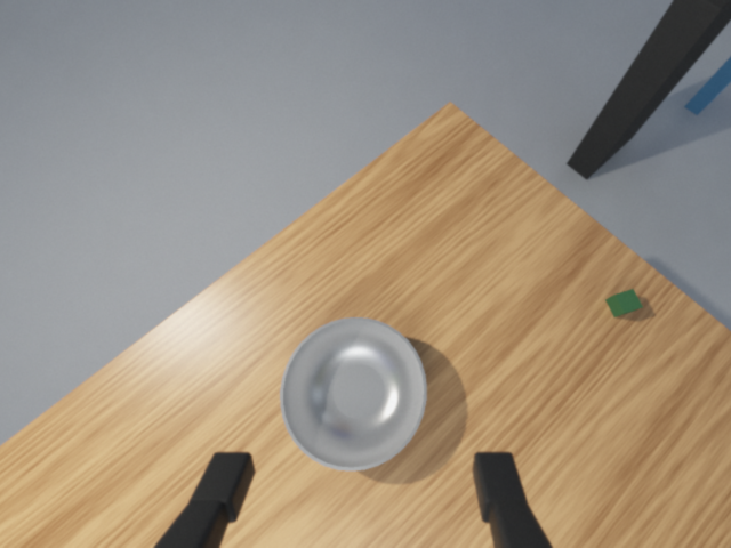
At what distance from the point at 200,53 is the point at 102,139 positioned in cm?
61.3

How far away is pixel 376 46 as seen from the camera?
6.030 ft

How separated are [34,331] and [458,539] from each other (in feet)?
5.725

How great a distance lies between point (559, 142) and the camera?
1.561 m

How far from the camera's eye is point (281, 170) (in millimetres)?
1653

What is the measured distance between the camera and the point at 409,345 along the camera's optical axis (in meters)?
0.377

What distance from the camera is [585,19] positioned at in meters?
1.771

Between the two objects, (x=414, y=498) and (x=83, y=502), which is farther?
(x=83, y=502)

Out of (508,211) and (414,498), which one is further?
(508,211)

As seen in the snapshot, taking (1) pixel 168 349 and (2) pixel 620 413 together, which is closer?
(2) pixel 620 413

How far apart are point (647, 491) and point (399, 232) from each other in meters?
0.373

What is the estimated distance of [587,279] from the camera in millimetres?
425

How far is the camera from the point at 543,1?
1.835 meters

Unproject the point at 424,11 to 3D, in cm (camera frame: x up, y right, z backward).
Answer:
(130.7, 30.4, -188.5)

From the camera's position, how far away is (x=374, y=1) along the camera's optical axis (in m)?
1.939

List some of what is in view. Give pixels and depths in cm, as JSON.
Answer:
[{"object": "block", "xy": [624, 303], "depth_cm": 39.0}, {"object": "bowl", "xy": [353, 394], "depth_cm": 41.0}]

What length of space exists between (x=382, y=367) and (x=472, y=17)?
6.702ft

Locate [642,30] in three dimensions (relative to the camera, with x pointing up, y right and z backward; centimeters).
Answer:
(117.0, 133.6, -171.7)
